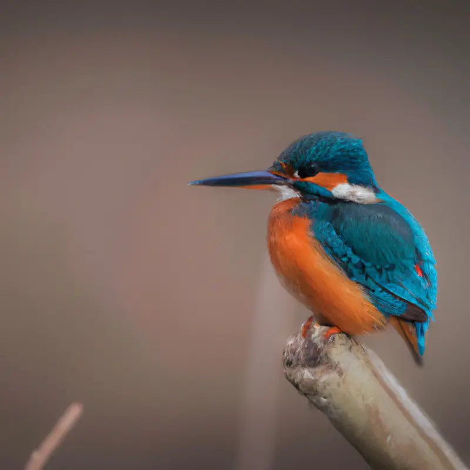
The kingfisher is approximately 5.8cm in width.
